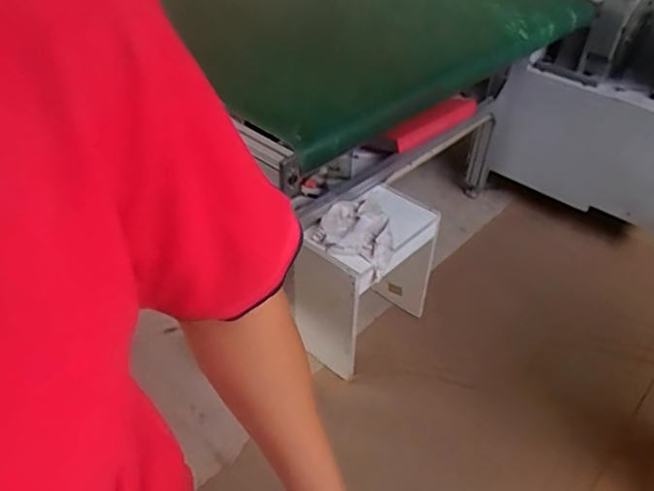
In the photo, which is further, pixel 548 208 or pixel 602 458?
pixel 548 208

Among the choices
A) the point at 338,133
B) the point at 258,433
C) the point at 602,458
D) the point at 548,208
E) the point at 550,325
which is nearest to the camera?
the point at 258,433

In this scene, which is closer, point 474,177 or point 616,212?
point 616,212

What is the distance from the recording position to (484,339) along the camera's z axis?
202.0 cm

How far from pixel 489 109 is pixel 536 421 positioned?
50.68 inches

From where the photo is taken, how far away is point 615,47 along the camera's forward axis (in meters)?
2.008

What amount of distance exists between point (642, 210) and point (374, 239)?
123.9 cm

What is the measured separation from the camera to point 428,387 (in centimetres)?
181.4

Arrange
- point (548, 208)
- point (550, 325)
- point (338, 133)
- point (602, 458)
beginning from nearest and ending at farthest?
point (338, 133) < point (602, 458) < point (550, 325) < point (548, 208)

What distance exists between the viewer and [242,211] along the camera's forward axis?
0.332 meters

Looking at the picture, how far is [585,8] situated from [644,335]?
1159 millimetres

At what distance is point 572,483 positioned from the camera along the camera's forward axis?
61.41 inches

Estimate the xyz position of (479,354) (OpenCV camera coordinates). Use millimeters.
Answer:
(539, 385, 1945)

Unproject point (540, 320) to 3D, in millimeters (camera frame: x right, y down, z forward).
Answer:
(812, 285, 2092)

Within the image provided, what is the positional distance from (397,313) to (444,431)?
0.442 metres

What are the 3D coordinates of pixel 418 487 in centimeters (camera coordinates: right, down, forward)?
(27.8, 73.4, 167.2)

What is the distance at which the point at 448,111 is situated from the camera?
6.577ft

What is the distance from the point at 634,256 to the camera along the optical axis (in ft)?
7.495

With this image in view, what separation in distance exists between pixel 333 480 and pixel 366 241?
109.2 cm

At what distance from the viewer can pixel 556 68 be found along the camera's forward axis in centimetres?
216.9

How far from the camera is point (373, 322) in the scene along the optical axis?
6.404 feet

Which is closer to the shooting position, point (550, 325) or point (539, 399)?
point (539, 399)
